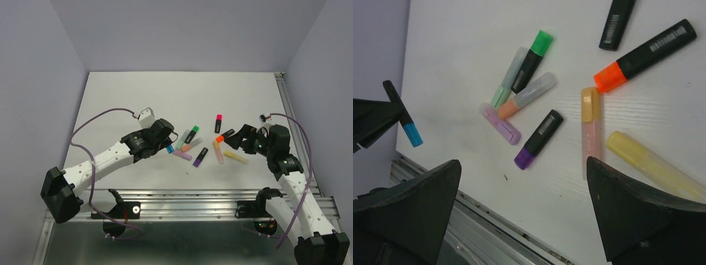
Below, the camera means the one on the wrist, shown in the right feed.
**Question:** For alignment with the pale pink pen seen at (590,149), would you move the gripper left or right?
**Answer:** Right

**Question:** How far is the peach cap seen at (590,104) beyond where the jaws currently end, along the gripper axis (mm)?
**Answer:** Approx. 119 millimeters

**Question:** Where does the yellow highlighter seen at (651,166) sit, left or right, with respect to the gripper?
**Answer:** Right

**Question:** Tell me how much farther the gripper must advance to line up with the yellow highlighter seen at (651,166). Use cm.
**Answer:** Approx. 3.6 centimeters

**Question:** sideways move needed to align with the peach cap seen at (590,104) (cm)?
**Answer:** 8.0 centimeters to the right

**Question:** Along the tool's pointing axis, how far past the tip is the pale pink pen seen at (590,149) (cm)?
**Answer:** Approx. 7.7 centimeters

